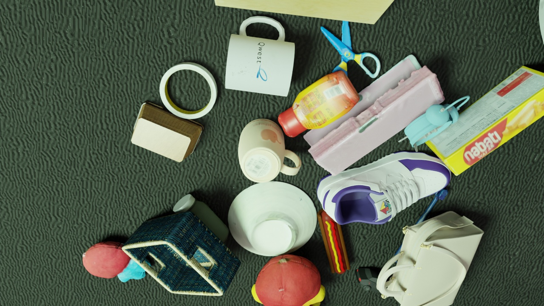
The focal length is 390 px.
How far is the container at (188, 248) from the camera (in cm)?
71.2
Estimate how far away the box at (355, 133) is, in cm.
67.0
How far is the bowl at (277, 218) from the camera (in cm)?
74.8
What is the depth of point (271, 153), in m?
0.618
